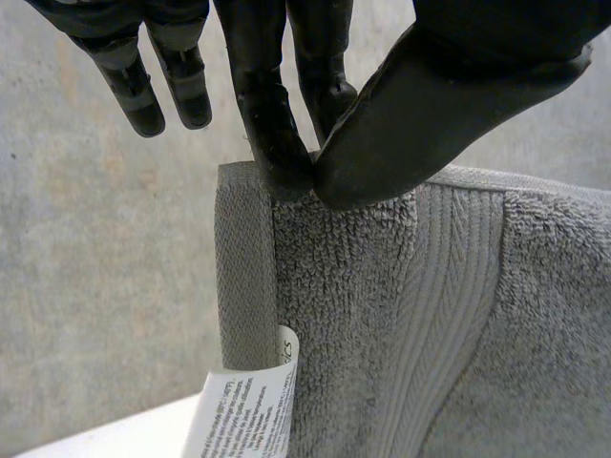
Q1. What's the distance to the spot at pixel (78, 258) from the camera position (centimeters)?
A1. 63.1 cm

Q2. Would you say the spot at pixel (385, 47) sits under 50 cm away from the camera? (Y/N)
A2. N

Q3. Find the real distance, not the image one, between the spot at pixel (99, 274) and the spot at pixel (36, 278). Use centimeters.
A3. 9.2 cm

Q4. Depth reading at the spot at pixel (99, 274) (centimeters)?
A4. 64.3 cm

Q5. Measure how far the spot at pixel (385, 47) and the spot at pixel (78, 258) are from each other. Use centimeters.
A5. 78.6 cm

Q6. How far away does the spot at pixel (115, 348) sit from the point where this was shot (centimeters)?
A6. 65.0 cm

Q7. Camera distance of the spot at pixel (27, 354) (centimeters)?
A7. 60.1 cm

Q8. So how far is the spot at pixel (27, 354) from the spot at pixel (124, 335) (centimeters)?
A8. 14.4 cm

